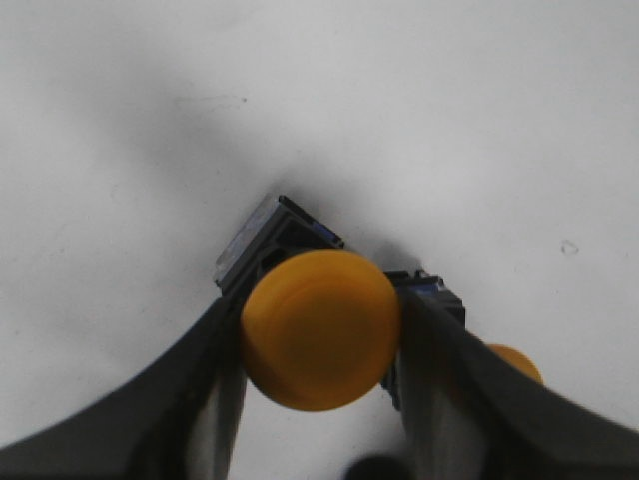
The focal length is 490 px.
Measured from the camera, the spot at pixel (241, 256) is 6.5 inches away.
From the lens, the spot at pixel (119, 27) is about 6.5 inches away.
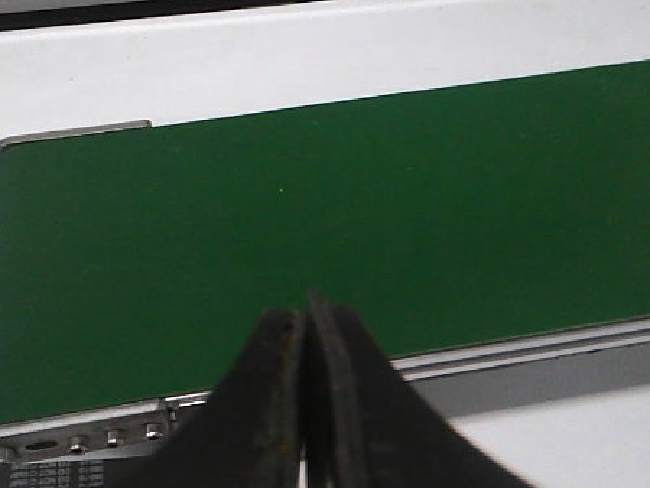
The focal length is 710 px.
Measured from the camera, the spot at pixel (565, 381) is 13.4 inches away.
From the lens, the spot at pixel (88, 119) is about 18.1 inches away.
